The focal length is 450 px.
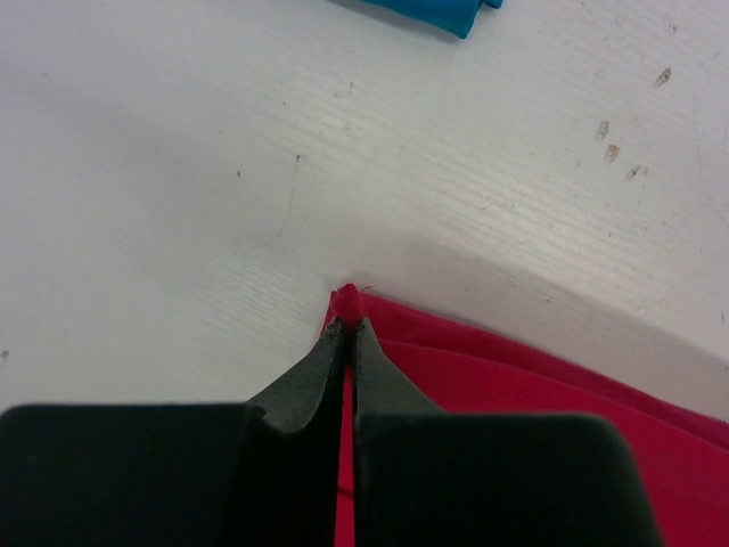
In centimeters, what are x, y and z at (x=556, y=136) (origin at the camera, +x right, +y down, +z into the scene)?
(8.3, -6.4, 20.0)

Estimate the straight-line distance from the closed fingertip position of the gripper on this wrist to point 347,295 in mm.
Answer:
48

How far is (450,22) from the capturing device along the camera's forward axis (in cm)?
17.7

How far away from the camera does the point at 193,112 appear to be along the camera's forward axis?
20.3 cm

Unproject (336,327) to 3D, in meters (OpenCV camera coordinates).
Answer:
(-0.011, 0.016, 0.141)

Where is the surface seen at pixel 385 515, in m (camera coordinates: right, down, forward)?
(0.001, 0.016, 0.030)

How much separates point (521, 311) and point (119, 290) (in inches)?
7.82

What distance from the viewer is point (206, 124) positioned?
0.203m

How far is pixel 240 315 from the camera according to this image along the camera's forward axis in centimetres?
22.0

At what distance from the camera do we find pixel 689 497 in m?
0.220

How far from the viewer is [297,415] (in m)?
0.075

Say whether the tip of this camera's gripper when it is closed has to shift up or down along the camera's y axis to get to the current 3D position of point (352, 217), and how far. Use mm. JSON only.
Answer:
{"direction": "up", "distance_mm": 53}

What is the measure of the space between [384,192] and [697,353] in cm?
17.3

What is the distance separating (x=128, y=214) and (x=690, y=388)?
289 mm

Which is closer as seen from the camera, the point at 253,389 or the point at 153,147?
the point at 153,147

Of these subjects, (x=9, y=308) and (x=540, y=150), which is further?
(x=9, y=308)

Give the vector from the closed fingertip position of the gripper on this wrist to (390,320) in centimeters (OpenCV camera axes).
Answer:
(1.7, -0.4, 5.9)

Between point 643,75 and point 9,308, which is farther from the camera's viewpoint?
point 9,308

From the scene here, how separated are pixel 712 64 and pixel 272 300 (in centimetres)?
22.4

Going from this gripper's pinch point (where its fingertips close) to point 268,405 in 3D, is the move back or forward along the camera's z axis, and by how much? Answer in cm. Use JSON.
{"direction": "back", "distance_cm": 6.8}

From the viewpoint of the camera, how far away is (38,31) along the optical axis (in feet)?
0.650

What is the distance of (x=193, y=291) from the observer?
0.218m

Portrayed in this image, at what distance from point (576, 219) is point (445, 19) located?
10.5 cm

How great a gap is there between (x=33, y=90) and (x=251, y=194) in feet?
0.362

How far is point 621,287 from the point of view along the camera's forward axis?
21.1 centimetres
